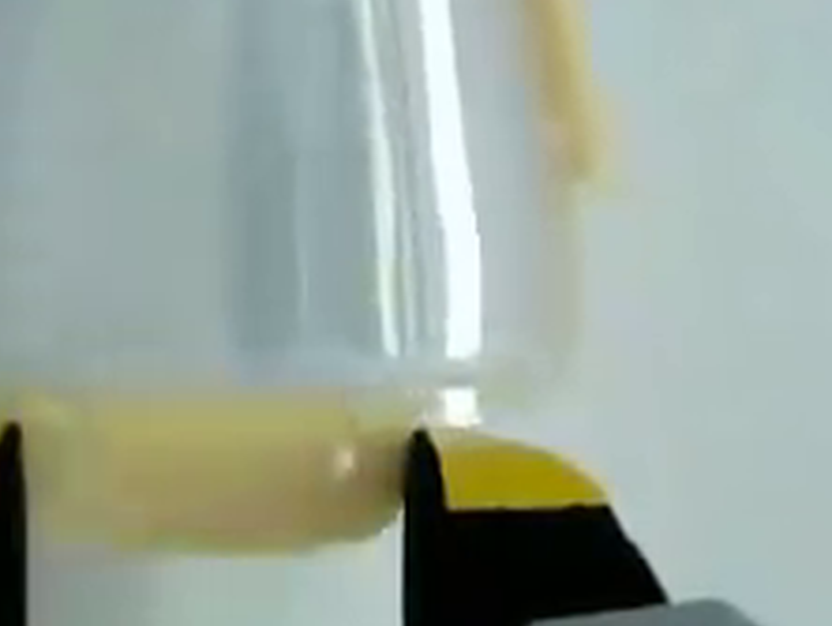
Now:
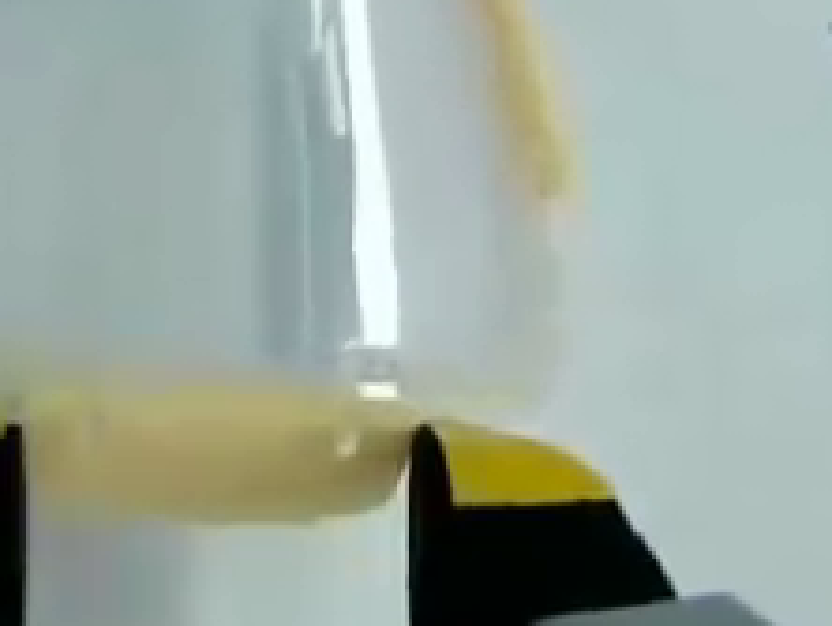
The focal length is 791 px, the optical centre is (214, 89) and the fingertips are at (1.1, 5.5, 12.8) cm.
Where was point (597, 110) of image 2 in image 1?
[610, 42]
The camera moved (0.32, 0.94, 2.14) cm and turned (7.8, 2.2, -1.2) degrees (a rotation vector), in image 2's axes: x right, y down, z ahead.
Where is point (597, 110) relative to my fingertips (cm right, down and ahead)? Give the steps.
In image 1: (610, 42)
Lens distortion: too large to triangulate
Estimated depth ≈ 27.6 cm
Right of the camera ≈ 14.6 cm
Down from the camera ≈ 0.8 cm
Offset = (right, down, depth) - fingertips = (14.6, 0.8, 27.6) - (1.1, 5.5, 12.8) = (13.5, -4.7, 14.8) cm
Between the fingers? no
